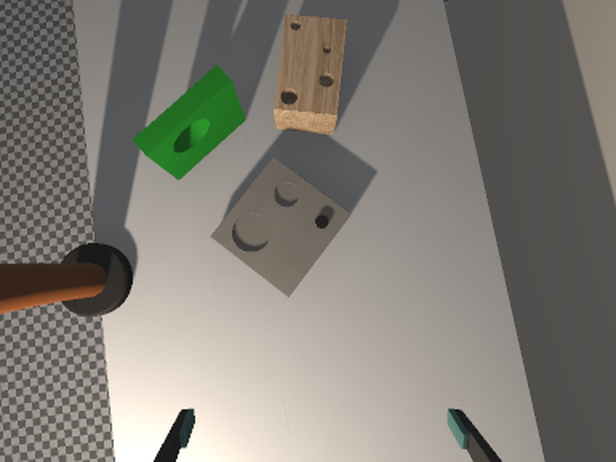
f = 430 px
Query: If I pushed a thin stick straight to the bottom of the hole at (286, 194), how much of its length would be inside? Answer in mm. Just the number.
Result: 4
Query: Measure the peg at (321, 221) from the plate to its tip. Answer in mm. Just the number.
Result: 6
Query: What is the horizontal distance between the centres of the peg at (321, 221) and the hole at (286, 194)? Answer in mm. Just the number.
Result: 54
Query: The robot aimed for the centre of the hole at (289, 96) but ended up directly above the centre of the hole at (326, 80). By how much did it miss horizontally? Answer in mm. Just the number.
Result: 47
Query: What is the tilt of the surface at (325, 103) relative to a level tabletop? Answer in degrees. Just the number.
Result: 0
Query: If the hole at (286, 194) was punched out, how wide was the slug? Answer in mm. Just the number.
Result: 31
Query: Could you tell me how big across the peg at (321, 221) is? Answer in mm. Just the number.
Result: 16
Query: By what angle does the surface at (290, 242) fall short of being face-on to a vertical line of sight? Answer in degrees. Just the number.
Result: 0
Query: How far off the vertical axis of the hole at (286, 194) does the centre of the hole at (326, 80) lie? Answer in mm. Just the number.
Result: 135
